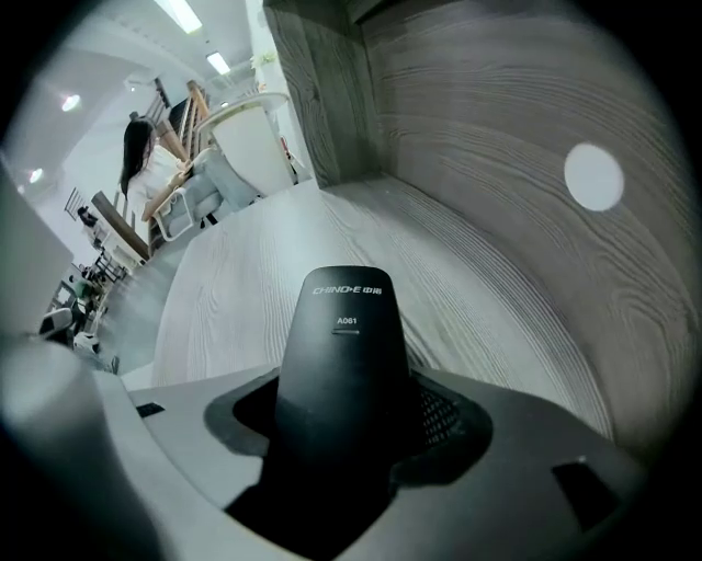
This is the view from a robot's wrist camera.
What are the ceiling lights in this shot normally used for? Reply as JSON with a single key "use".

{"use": "lighting up the room"}

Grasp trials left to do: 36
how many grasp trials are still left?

36 trials

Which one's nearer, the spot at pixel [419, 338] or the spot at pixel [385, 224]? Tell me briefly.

Looks like the spot at pixel [419, 338].

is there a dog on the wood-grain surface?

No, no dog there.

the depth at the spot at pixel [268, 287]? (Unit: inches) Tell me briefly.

6.7 inches from the camera.

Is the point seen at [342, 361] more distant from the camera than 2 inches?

yes

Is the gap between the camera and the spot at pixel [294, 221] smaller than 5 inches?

no

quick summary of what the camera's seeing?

A fisheye view of a black CHINO-E A061 device in front of a grey wood-grain surface and panel, with a seated long-haired person and an office-like room on the left.

